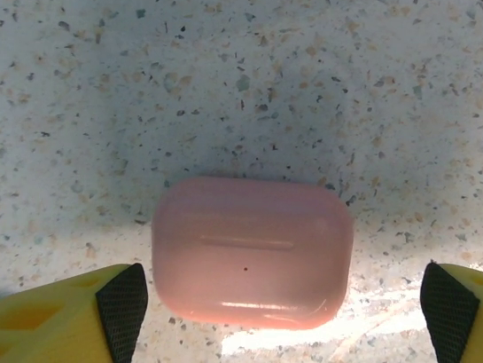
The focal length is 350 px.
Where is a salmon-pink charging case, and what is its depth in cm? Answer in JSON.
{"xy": [253, 254], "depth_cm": 9.5}
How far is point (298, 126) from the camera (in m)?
0.111
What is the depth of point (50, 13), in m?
0.110
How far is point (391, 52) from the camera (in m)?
0.106
